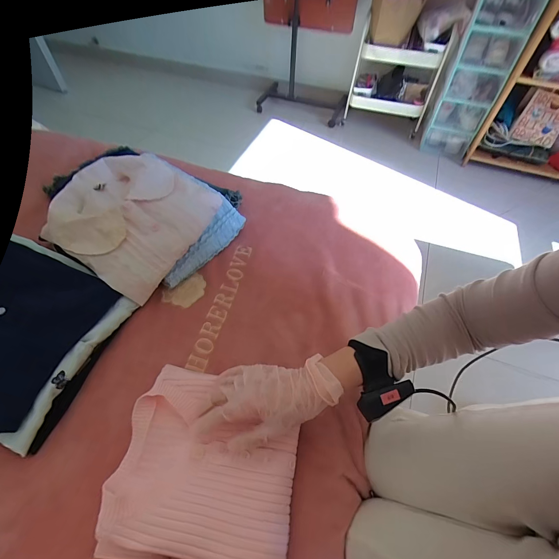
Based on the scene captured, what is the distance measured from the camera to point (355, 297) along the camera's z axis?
565mm

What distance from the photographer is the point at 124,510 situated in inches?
13.41

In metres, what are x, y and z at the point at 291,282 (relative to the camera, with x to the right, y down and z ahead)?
(0.022, 0.006, 0.574)

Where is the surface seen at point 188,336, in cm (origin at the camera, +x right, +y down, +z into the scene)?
(-15.4, 9.7, 51.7)

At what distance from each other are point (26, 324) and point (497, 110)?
6.235 feet

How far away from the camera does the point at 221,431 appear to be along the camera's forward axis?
39.9 cm

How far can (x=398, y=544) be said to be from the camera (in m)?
0.342

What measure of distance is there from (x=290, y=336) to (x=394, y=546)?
0.286 m

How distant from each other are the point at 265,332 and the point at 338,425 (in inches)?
7.02

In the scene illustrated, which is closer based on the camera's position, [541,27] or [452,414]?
[452,414]

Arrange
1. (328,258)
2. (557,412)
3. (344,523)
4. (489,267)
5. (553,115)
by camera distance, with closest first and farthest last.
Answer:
(344,523)
(557,412)
(328,258)
(489,267)
(553,115)

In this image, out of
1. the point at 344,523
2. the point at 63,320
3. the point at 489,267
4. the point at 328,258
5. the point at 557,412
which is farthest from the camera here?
the point at 489,267

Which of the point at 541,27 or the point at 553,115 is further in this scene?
the point at 553,115

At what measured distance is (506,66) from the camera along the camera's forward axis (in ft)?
4.548

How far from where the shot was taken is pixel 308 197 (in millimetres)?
747

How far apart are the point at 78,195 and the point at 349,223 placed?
4.853 feet

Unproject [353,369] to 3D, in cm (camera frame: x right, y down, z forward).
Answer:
(9.0, 11.0, 37.3)

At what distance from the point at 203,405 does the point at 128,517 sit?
140 mm

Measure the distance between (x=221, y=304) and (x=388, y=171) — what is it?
125.2cm

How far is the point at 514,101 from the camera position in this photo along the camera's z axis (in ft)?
4.604

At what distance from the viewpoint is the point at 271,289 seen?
1.843 ft

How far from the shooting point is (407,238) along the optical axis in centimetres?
162.5

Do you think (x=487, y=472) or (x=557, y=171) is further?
(x=557, y=171)
